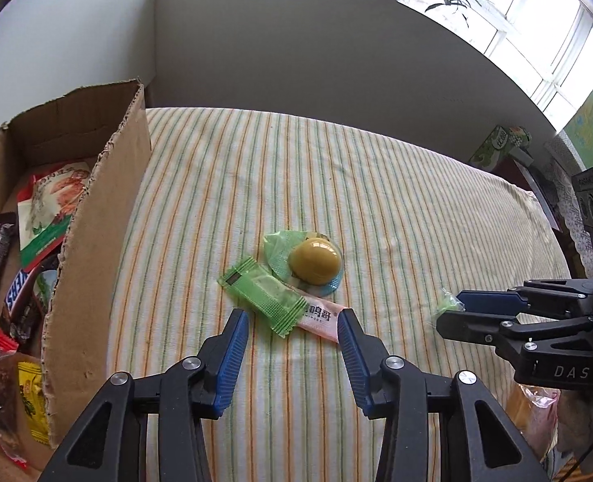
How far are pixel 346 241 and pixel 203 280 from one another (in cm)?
9.5

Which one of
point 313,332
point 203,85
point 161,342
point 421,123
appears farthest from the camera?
point 421,123

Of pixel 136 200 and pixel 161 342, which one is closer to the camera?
pixel 161 342

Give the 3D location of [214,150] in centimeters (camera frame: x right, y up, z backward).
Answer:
(-6.5, 7.3, -18.5)

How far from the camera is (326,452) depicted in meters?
0.095

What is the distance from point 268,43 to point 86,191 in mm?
605

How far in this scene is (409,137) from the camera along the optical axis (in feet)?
2.406

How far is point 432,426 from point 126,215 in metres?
0.235

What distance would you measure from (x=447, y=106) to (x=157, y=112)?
0.809 meters

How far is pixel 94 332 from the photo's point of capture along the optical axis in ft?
0.263

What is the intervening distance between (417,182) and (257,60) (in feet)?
1.733

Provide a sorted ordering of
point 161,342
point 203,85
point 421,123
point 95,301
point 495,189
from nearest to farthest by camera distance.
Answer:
point 95,301 → point 161,342 → point 495,189 → point 203,85 → point 421,123

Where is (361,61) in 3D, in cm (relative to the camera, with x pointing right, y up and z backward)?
(17.1, 46.8, -51.6)

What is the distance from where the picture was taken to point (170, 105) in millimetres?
574

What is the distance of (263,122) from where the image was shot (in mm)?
217

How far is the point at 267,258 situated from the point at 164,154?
0.122 meters

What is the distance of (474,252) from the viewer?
201mm

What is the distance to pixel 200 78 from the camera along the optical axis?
524mm

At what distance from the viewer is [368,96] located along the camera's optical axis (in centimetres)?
61.0

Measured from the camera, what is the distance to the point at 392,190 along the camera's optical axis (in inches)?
8.24

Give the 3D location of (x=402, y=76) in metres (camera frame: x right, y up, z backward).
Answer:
(0.294, 0.459, -0.546)

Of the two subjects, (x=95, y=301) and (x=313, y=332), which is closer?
(x=95, y=301)

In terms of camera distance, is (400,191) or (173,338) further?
(400,191)
